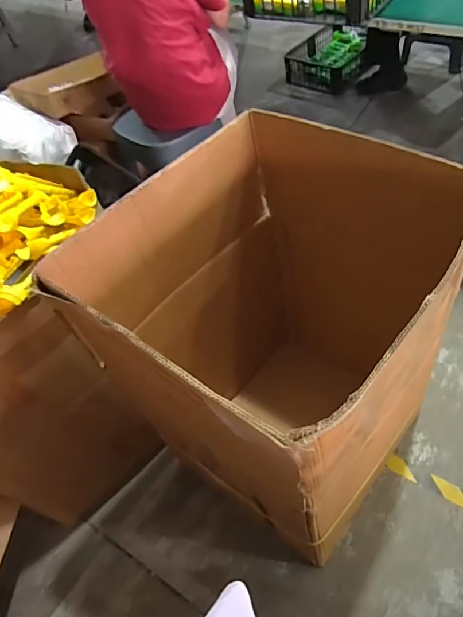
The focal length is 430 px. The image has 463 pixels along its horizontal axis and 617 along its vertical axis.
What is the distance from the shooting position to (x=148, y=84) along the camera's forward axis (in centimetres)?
148.2

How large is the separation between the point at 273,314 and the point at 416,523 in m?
0.702

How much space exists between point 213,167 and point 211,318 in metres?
0.386

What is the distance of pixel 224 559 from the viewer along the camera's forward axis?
42.06 inches

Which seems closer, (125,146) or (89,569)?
(89,569)

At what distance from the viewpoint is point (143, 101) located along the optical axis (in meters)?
1.553

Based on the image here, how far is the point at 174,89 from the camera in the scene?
1480 mm

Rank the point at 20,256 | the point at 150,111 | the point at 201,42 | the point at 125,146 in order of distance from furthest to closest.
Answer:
the point at 125,146 → the point at 150,111 → the point at 201,42 → the point at 20,256

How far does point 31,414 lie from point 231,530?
573 millimetres

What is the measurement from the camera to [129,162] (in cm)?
192.1

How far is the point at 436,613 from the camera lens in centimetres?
88.5

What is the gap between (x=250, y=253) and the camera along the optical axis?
1162 millimetres

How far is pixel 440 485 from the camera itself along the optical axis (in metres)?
1.075

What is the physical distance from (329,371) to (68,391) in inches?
27.69

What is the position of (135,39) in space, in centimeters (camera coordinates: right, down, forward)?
(-25.2, -74.3, 138.1)

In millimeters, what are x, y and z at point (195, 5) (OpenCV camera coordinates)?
(-82, -850, 1385)

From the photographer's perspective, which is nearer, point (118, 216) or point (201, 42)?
point (118, 216)

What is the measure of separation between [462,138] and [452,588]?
2.100m

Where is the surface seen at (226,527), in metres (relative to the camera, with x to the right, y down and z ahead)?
(-0.010, 0.597, 1.106)

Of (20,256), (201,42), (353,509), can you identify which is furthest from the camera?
(201,42)

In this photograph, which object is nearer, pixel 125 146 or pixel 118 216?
pixel 118 216

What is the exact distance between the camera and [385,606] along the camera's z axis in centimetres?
91.7

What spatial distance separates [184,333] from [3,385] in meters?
0.404
